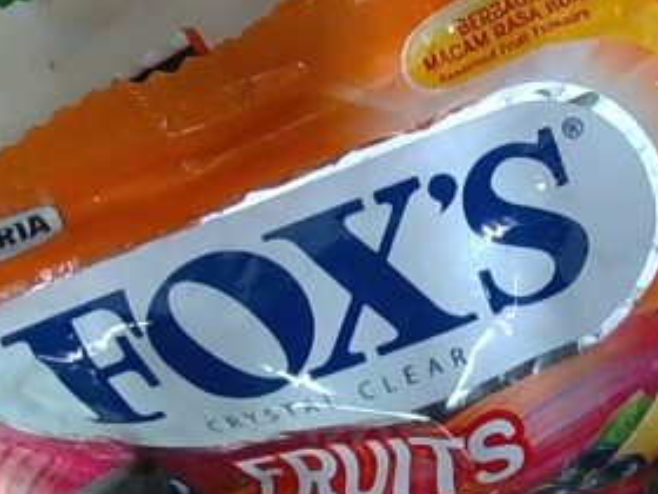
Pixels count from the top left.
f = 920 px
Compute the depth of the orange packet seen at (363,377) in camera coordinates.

around 0.120 metres

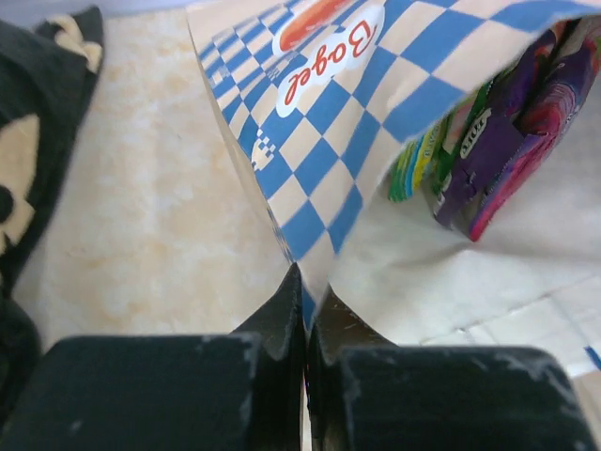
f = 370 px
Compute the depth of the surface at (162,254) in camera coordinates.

around 0.337 metres

